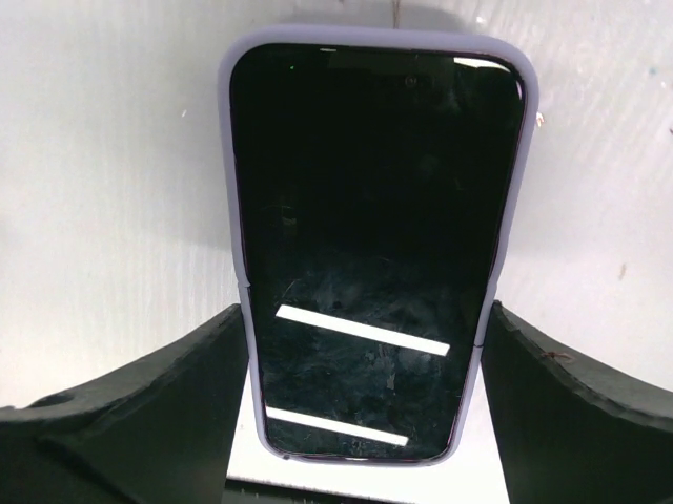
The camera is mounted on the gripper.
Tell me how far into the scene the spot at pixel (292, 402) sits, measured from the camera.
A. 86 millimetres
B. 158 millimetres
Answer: B.
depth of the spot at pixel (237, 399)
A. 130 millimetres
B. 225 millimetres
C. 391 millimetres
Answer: A.
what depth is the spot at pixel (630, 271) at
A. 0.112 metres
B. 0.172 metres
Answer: B.
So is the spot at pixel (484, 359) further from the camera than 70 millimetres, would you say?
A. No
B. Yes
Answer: B.
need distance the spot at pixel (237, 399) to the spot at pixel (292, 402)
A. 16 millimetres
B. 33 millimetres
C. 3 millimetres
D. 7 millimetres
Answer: B.
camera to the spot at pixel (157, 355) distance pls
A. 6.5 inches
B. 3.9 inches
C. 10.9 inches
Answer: B.
